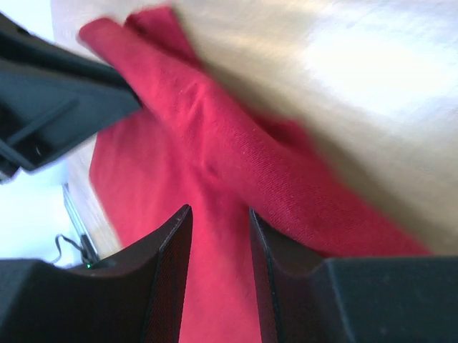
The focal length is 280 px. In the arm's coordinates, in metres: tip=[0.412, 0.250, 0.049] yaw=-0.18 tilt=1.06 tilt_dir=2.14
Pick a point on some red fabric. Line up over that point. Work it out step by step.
Red fabric: at (193, 149)
Where the gripper would land: (240, 204)
Offset right in the image: about -0.010 m
Offset up in the image: about 0.032 m
Image right, in the arm's axes = (cos(yaw), sin(yaw)) = (cos(-0.18), sin(-0.18)) = (0.984, -0.179)
Image up, in the arm's axes = (-sin(yaw), cos(yaw)) = (0.179, 0.984)
Move = offset right * image right + offset up * image up = -0.010 * (0.984, -0.179) + 0.032 * (0.179, 0.984) = (-0.004, 0.033) m
Target = tip + move = (0.412, 0.250) + (-0.004, 0.033) = (0.408, 0.283) m
Distance to move = sqrt((-0.004)^2 + 0.033^2) = 0.033 m
Lined up before moving (within 0.02 m)? 0.033 >= 0.02, so no
